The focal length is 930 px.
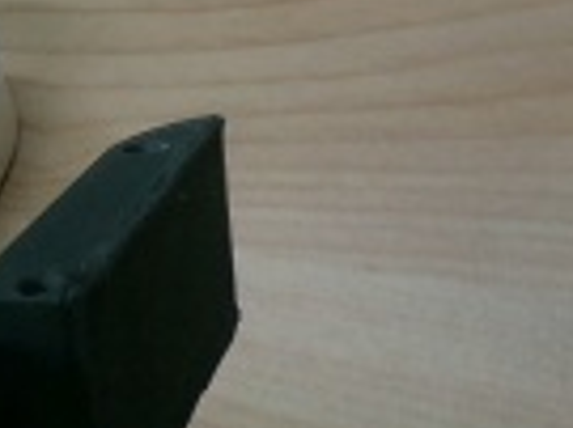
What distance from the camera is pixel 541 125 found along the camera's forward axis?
0.149 metres

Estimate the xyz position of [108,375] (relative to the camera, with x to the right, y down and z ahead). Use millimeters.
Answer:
(-12, 12, 73)

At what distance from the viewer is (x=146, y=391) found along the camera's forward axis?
0.261 feet

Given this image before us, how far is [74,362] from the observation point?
0.229ft

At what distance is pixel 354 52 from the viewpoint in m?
0.173

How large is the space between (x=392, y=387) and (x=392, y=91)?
5.4 centimetres

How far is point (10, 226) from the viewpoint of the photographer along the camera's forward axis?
186mm

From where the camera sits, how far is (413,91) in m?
0.163

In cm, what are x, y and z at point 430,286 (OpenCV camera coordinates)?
(2.3, 1.1, 14.4)

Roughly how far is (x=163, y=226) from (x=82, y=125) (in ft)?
0.374

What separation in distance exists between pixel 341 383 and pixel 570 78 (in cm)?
6.3

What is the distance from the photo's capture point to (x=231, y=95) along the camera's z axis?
0.179m

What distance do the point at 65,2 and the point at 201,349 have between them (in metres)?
0.141

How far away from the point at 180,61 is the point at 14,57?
0.041 meters

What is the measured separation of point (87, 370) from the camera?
0.070m

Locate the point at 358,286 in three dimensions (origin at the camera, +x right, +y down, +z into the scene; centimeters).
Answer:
(1.2, 1.1, 15.0)

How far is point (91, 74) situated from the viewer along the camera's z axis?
0.648ft
